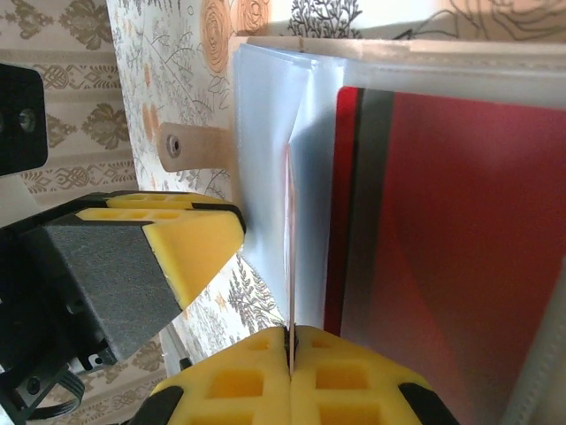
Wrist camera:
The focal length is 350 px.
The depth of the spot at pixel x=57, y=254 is 12 centimetres.
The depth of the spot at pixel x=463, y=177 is 7 centimetres.
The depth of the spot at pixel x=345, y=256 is 11 centimetres.
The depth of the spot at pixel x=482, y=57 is 6 centimetres.
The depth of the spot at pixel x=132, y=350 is 13 centimetres.
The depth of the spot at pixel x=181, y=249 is 13 centimetres.
